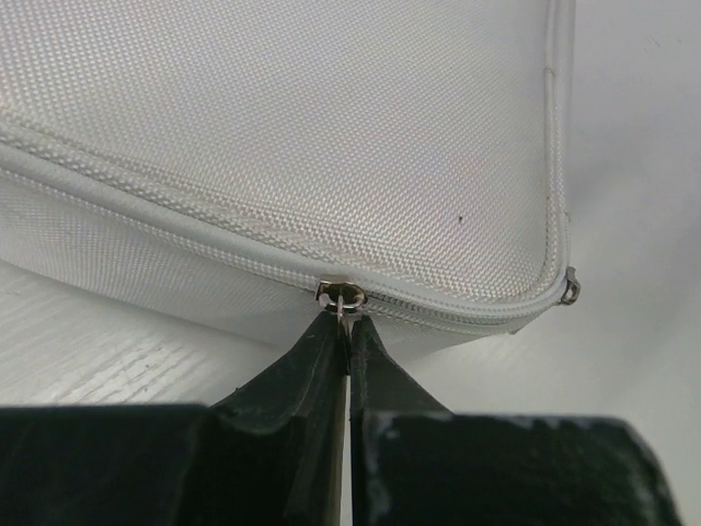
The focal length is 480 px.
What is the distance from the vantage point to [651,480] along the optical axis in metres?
0.029

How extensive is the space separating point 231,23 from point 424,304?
94 mm

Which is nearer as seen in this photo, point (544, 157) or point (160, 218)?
point (160, 218)

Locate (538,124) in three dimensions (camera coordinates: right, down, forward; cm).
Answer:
(6.4, -4.8, 16.1)

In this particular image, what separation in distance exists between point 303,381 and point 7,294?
15.1 centimetres

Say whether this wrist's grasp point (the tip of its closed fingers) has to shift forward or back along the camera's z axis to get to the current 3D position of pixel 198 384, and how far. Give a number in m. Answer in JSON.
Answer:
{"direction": "forward", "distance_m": 0.045}

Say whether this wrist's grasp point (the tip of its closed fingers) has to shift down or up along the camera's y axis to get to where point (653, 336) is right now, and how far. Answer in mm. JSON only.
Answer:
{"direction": "down", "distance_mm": 30}

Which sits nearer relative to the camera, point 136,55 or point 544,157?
point 136,55

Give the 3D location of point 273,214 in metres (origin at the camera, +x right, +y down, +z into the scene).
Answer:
(-0.019, -0.012, 0.115)

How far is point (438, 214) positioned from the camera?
0.427 feet

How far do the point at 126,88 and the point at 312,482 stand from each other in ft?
0.327

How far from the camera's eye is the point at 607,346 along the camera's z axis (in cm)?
27.9

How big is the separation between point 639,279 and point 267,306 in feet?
0.892

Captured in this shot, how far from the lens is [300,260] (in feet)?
0.376

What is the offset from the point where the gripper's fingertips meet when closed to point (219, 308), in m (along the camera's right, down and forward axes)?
(-0.040, -0.003, 0.004)

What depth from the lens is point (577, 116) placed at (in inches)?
13.09

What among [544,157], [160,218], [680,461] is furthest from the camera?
[680,461]

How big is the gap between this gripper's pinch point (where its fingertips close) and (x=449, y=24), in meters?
0.109

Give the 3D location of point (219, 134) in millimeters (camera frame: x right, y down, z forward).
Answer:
(-33, -32, 118)

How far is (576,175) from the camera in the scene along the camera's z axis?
12.31 inches

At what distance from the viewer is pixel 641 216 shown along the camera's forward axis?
0.326 m

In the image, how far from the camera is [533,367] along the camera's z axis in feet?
0.839

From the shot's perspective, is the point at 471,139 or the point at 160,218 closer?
the point at 160,218

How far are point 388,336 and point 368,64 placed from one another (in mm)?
83

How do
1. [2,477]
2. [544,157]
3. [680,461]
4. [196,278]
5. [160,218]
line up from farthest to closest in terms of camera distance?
[680,461] > [544,157] > [196,278] > [160,218] > [2,477]

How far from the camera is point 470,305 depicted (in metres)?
0.124

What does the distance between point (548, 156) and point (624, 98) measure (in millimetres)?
268
